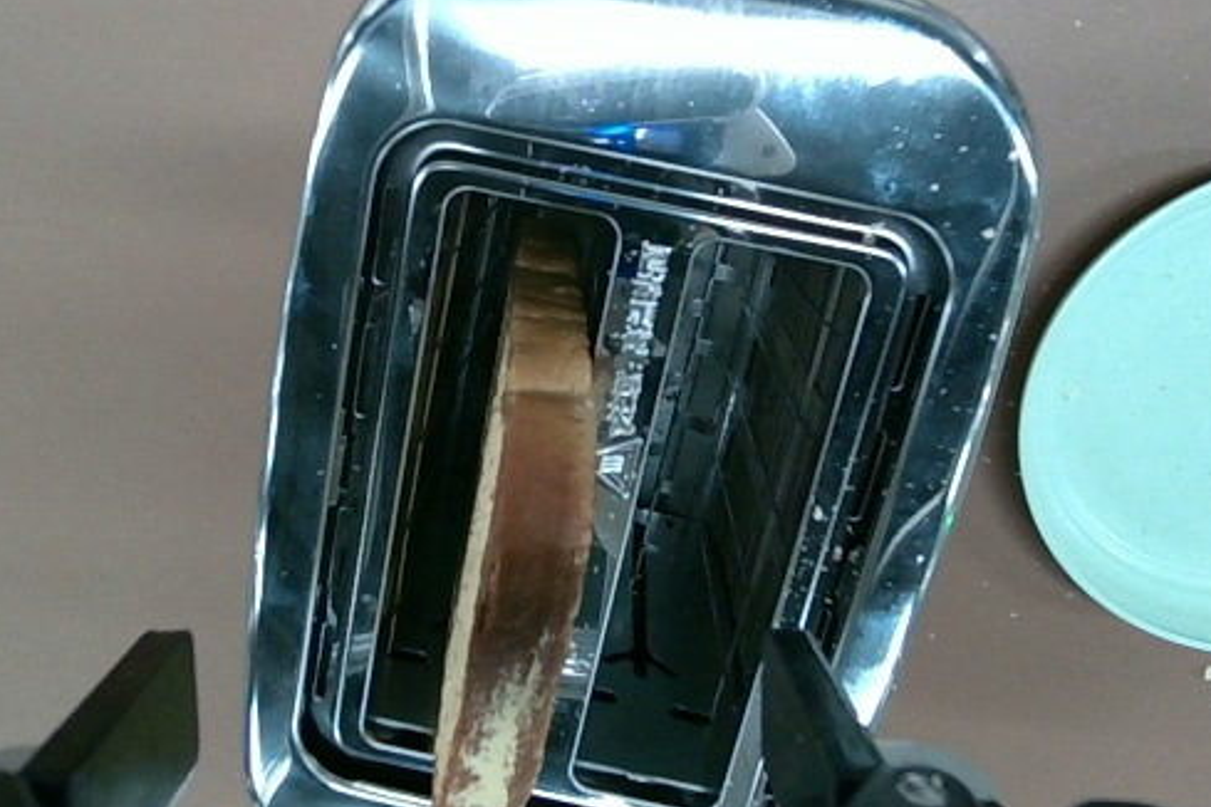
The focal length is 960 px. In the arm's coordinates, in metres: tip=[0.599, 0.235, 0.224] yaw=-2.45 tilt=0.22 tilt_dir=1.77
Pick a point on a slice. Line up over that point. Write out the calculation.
Slice: pixel (521, 580)
Where the gripper would land: (486, 637)
Offset right in the image ≈ 0.006 m
Offset up in the image ≈ 0.011 m
Image right, in the arm's axes = (cos(yaw), sin(yaw)) = (cos(-2.45), sin(-2.45)) = (-0.770, -0.638)
Image up, in the arm's axes = (-sin(yaw), cos(yaw)) = (0.638, -0.770)
Move = offset right × image right + offset up × image up = 0.006 × (-0.770, -0.638) + 0.011 × (0.638, -0.770) = (0.002, -0.012) m
Goal = tip + move = (0.599, 0.235) + (0.002, -0.012) = (0.601, 0.223) m
Distance to move = √(0.002² + (-0.012)²) = 0.012 m
Lined up to begin with (within 0.02 m)? 0.012 < 0.02, so yes
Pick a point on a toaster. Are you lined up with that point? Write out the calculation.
Toaster: pixel (778, 159)
Where the gripper would land: (486, 637)
Offset right in the image ≈ 0.053 m
Offset up in the image ≈ 0.076 m
Image right, in the arm's axes = (cos(yaw), sin(yaw)) = (cos(-2.45), sin(-2.45)) = (-0.770, -0.638)
Image up, in the arm's axes = (-sin(yaw), cos(yaw)) = (0.638, -0.770)
Move = offset right × image right + offset up × image up = 0.053 × (-0.770, -0.638) + 0.076 × (0.638, -0.770) = (0.008, -0.092) m
Goal = tip + move = (0.599, 0.235) + (0.008, -0.092) = (0.607, 0.143) m
Distance to move = √(0.008² + (-0.092)²) = 0.092 m
Lined up (within 0.02 m)? 0.092 ≥ 0.02, so no
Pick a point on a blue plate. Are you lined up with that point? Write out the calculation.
Blue plate: pixel (1175, 389)
Where the gripper would land: (486, 637)
Offset right in the image ≈ 0.235 m
Offset up in the image ≈ -0.040 m, ignoring height (the point only appears above the landing spot because of the viewpoint)
Image right, in the arm's axes = (cos(yaw), sin(yaw)) = (cos(-2.45), sin(-2.45)) = (-0.770, -0.638)
Image up, in the arm's axes = (-sin(yaw), cos(yaw)) = (0.638, -0.770)
Move = offset right × image right + offset up × image up = 0.235 × (-0.770, -0.638) + (-0.040) × (0.638, -0.770) = (-0.206, -0.119) m
Goal = tip + move = (0.599, 0.235) + (-0.206, -0.119) = (0.393, 0.116) m
Distance to move = √((-0.206)² + (-0.119)²) = 0.238 m
Lined up (within 0.02 m)? 0.238 ≥ 0.02, so no
